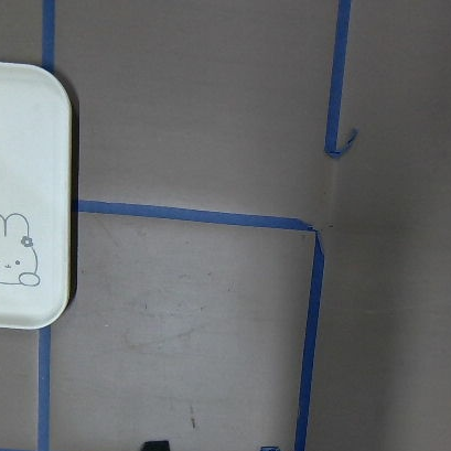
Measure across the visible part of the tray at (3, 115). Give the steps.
Real span ≈ 22.5 cm
Edge pixels: (3, 63), (3, 326)
Apparent span = 326 - 63 = 263 px
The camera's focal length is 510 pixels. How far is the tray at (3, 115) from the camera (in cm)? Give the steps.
Distance = focal length · real span / apparent span = 510 · 22.5 / 263 = 43.6 cm
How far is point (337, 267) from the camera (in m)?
0.46
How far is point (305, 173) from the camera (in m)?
0.44
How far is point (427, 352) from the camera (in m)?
0.48
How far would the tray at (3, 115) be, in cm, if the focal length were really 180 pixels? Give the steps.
Distance = focal length · real span / apparent span = 180 · 22.5 / 263 = 15.4 cm
